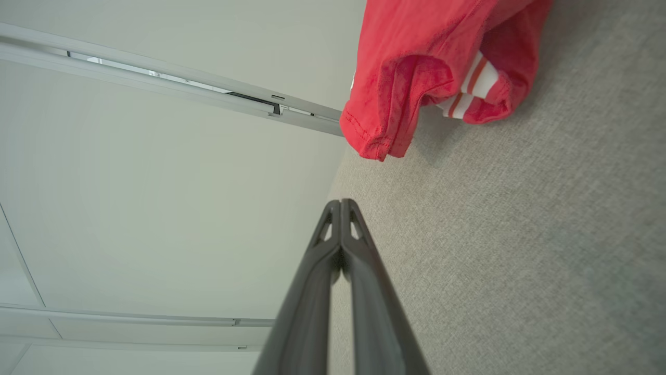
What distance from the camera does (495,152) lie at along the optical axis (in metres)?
0.153

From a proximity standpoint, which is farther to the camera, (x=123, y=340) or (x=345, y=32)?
(x=123, y=340)

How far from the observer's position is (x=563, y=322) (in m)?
0.110

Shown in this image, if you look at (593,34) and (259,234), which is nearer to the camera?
(593,34)

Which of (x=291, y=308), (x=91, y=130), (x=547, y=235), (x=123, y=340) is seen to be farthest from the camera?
(x=123, y=340)

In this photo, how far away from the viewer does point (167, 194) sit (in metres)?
0.797

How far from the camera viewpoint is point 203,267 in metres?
0.984

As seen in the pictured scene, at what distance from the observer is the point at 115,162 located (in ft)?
2.359

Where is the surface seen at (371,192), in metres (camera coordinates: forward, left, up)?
(0.294, -0.045, -0.007)

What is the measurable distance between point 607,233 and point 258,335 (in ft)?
4.668

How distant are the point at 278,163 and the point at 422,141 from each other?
0.630 metres

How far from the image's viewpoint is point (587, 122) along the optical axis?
0.366 feet

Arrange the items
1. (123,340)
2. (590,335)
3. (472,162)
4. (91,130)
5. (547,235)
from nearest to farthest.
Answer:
(590,335), (547,235), (472,162), (91,130), (123,340)

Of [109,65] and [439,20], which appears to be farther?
[109,65]

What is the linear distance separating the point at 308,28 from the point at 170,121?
435 millimetres

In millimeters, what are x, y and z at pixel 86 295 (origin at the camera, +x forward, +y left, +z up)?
(965, 961, -425)

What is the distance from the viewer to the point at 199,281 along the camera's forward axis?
1.021 metres

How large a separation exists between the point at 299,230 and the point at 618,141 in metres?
0.907

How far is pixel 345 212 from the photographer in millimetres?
94

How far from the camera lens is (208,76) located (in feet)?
2.113

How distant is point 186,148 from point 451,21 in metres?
0.777

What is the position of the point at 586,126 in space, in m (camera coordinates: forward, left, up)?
(0.112, -0.114, 0.027)

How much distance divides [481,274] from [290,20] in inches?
26.23
